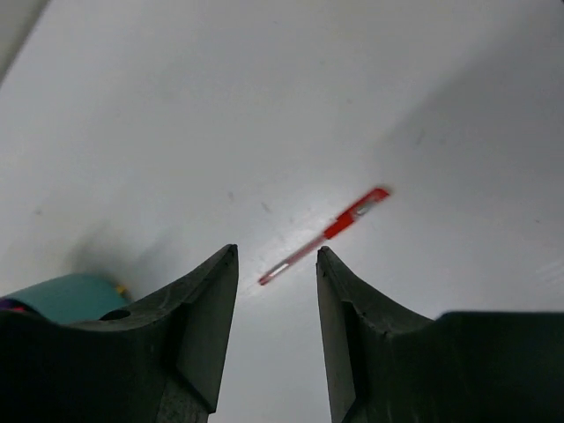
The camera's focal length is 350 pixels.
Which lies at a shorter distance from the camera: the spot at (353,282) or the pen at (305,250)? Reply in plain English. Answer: The spot at (353,282) sits closer.
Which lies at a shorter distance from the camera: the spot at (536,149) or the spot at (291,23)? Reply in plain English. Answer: The spot at (536,149) sits closer.
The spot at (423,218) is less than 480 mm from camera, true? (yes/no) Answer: Yes
